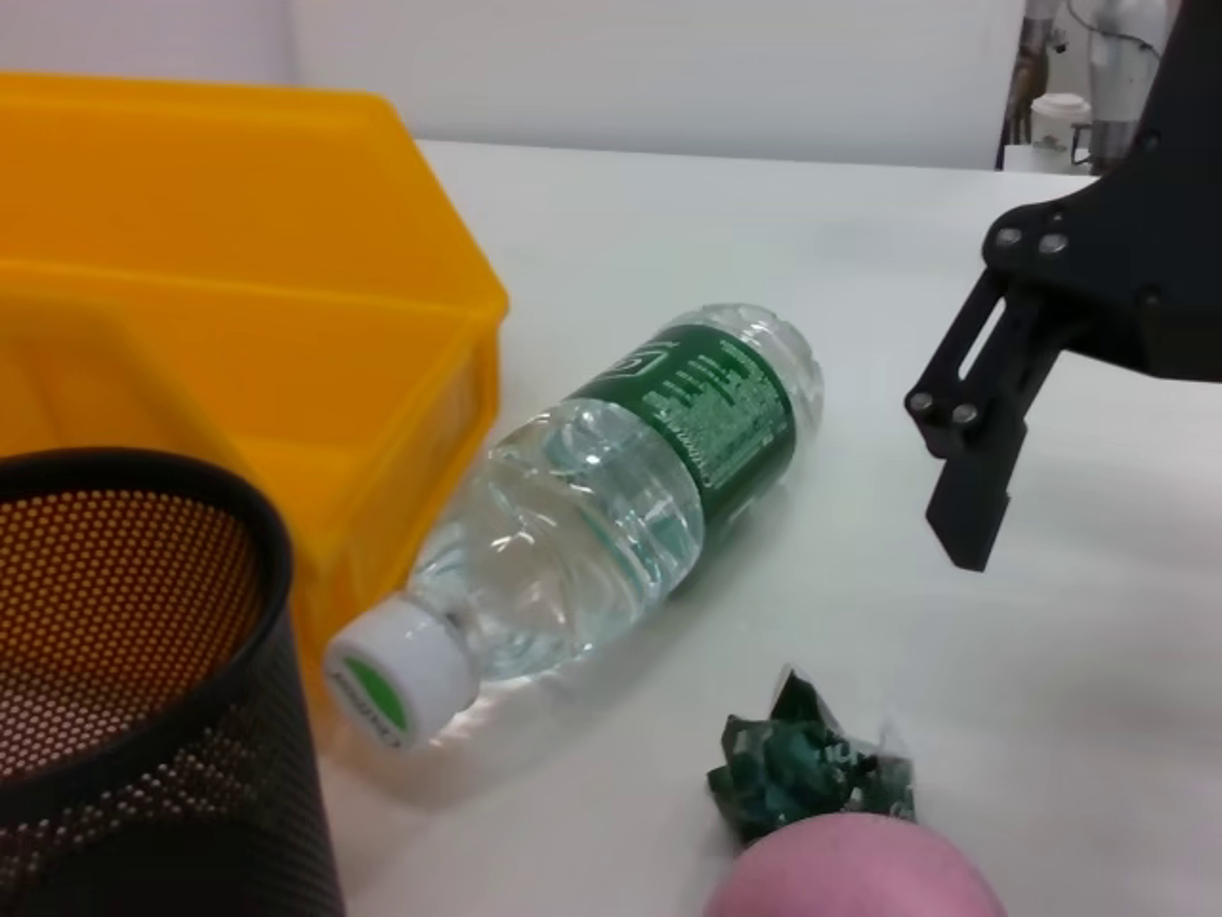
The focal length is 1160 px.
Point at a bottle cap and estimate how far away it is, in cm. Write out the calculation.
Position in the image: (396, 667)
Edges: (348, 718), (451, 627)
Apparent size = sqrt((451 - 348)**2 + (718 - 627)**2) = 137 px
Actual size ~ 3.1 cm
Depth = focal length * actual size / apparent size = 1160 * 3.1 / 137 = 26.2 cm
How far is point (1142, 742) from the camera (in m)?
0.287
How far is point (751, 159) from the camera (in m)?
0.641
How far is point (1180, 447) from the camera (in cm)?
39.6
